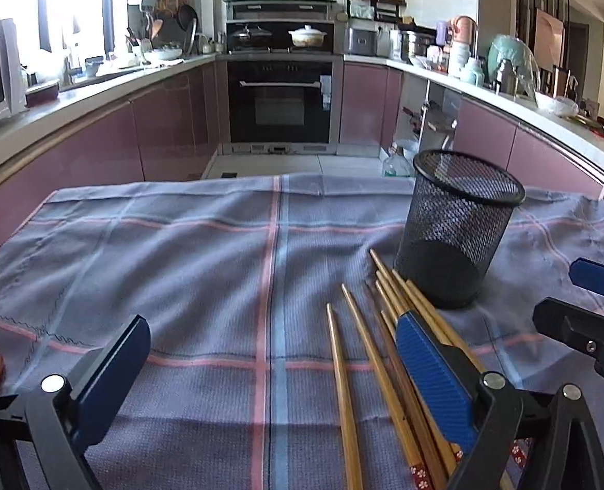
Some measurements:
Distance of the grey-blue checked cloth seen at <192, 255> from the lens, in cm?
25.9 cm

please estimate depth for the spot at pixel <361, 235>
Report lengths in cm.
30.0 cm

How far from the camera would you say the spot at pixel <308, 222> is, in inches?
12.3 in

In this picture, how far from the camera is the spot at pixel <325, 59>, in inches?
78.0 in

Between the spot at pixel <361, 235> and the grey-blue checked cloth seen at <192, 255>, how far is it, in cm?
15.6 cm

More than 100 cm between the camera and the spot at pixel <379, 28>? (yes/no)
Yes

